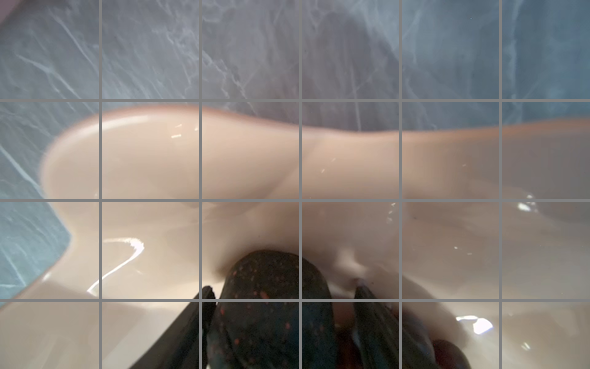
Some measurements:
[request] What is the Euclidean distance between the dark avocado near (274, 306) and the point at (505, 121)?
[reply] 5.2 in.
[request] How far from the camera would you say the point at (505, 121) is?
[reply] 3.9 in.
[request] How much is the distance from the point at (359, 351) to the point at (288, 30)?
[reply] 5.5 in.
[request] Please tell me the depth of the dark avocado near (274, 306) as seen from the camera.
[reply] 2.8 in.
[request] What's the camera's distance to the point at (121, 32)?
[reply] 3.5 in.
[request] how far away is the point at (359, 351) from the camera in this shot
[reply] 3.9 in.
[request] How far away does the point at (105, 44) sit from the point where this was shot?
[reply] 3.5 in.
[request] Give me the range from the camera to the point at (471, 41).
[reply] 3.5 in.
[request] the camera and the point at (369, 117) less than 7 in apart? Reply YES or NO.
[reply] YES.
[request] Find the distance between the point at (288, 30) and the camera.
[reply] 3.5 in.
